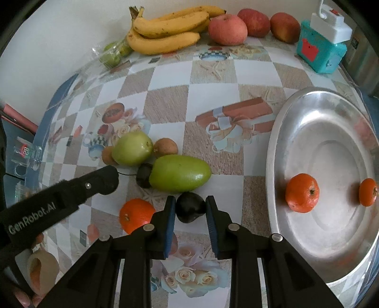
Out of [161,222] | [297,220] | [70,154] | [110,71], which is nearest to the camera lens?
[161,222]

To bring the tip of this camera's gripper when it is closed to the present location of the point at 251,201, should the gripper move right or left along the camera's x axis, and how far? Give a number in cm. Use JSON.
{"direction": "right", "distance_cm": 6.0}

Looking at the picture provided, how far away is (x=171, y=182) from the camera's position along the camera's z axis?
0.12 m

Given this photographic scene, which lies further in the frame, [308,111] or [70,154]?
[70,154]

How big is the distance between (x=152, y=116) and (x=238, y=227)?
0.548 feet

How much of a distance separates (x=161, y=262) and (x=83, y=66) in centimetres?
45.5

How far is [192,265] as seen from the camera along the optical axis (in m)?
0.12

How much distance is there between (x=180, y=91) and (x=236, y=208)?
163mm

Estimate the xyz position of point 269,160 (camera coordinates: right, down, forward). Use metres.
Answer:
(0.065, -0.002, 0.105)

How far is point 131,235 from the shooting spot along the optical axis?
0.225 ft

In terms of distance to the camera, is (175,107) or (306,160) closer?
(306,160)

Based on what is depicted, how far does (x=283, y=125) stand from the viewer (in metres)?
0.11

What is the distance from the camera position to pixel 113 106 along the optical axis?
214 mm

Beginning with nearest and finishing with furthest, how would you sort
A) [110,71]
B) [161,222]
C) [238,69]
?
[161,222] < [238,69] < [110,71]

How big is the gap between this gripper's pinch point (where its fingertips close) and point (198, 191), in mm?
20

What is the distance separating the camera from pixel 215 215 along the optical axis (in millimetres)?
91

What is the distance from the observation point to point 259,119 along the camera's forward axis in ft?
0.49

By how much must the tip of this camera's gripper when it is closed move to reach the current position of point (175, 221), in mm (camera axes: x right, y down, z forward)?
(-14, 24, 13)

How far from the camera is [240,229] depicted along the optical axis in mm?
75

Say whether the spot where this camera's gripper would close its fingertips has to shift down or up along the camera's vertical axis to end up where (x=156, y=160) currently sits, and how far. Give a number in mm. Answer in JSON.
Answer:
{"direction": "up", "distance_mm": 38}

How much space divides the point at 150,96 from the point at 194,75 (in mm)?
73

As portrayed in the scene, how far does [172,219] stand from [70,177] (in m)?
0.23

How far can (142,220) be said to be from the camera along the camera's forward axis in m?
0.12

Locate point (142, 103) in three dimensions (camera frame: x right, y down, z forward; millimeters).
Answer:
(-69, -89, 196)

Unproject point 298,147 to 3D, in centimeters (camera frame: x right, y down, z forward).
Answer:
(12.2, -1.7, 12.6)

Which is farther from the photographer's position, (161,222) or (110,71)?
(110,71)

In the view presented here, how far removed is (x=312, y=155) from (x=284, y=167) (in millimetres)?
47
